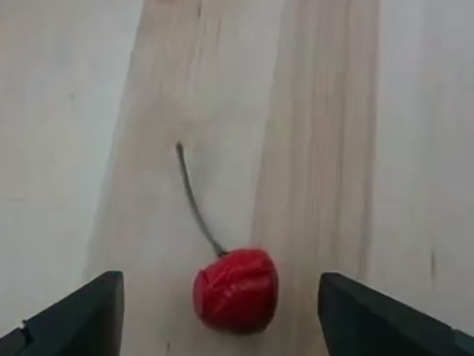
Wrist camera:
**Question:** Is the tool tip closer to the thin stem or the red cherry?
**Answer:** The red cherry

